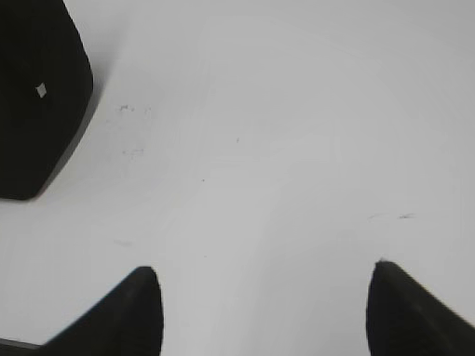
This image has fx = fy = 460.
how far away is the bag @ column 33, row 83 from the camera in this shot about 13.6 inches
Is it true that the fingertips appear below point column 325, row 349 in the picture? no
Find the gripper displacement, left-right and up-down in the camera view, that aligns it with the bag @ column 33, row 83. 6.7 inches left; 0.6 inches up
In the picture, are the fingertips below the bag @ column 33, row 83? yes
